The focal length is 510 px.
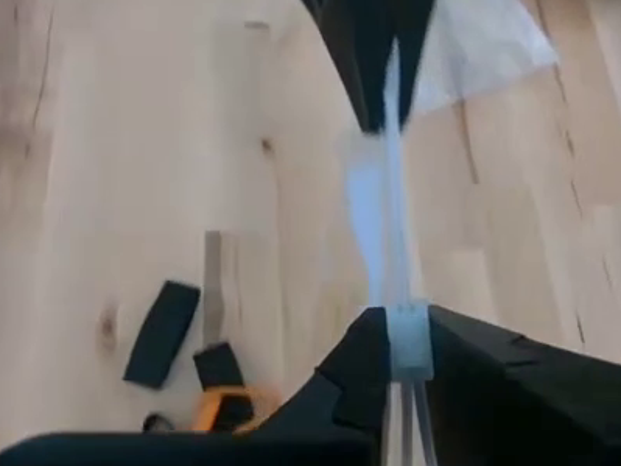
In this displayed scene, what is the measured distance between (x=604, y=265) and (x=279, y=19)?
28.2 centimetres

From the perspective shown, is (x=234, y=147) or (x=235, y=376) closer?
(x=235, y=376)

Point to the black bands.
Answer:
(165, 331)

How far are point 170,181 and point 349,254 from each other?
0.384 feet

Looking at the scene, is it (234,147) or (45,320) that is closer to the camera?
(45,320)

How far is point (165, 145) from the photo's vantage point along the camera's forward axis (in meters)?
0.32

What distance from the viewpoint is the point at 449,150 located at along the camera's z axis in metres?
0.34

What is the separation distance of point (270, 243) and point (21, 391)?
0.493ft

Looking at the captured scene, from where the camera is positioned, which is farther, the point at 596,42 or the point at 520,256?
the point at 596,42

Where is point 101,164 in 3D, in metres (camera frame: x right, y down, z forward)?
(-0.124, -0.041, 0.312)

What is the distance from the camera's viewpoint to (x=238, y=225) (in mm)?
308

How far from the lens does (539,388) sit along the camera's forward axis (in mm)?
55

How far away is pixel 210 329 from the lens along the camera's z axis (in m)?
0.29

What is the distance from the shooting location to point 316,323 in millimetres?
293

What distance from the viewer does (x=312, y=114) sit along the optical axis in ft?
1.11

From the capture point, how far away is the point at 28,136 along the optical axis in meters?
0.31

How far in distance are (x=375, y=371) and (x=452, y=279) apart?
251 millimetres

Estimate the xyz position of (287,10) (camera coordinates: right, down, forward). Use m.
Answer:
(-0.016, -0.159, 0.364)
